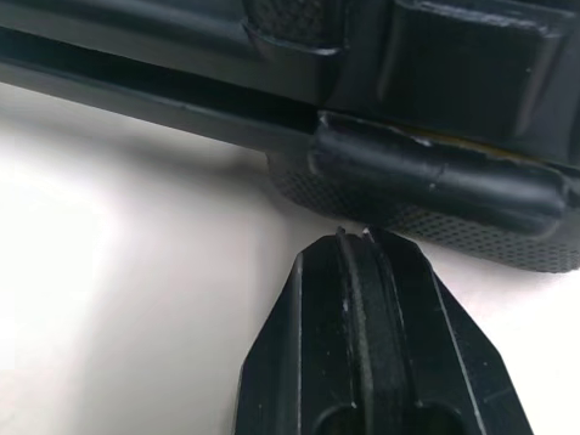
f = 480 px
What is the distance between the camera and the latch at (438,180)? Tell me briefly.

Somewhere near 6.5 centimetres.

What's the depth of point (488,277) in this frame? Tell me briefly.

Looks like 9.8 centimetres.

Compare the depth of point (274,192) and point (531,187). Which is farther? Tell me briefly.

It would be point (274,192).

